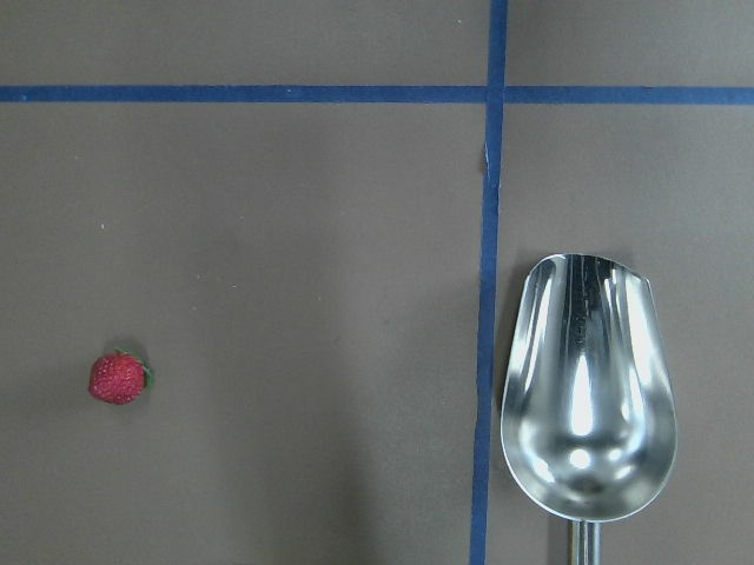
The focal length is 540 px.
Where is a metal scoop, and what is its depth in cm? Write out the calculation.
Pixel: (589, 399)
Edge pixels: (501, 409), (675, 409)
Apparent size = 675 − 501 = 174 px
Physical size ≈ 10.0 cm
Depth = focal length × physical size ÷ apparent size = 540 × 10.0 ÷ 174 = 31.0 cm
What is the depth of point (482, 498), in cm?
35.2
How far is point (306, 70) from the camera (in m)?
0.33
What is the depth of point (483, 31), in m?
0.32
